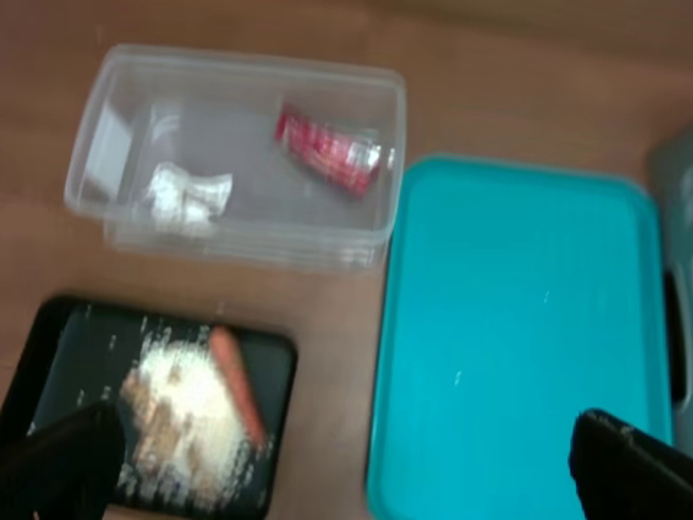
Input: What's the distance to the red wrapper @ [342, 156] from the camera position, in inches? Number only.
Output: 22.0
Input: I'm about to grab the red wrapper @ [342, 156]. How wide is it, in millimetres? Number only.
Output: 55
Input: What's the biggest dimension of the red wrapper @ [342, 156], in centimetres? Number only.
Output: 12.9
